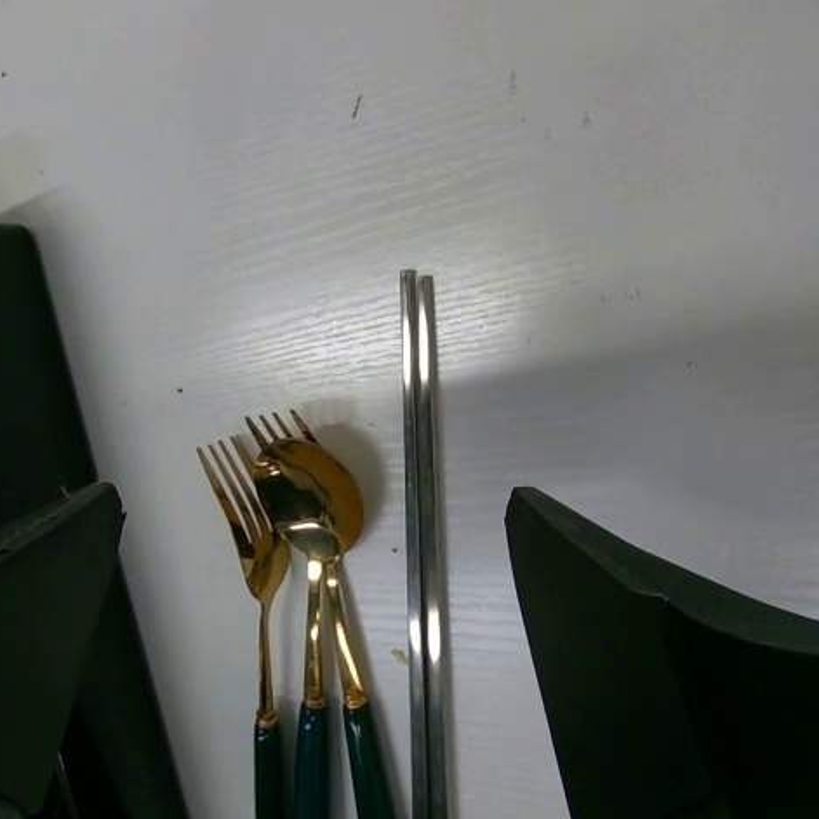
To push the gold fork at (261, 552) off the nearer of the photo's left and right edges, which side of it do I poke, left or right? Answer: right
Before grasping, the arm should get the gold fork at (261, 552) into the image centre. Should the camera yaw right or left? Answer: left
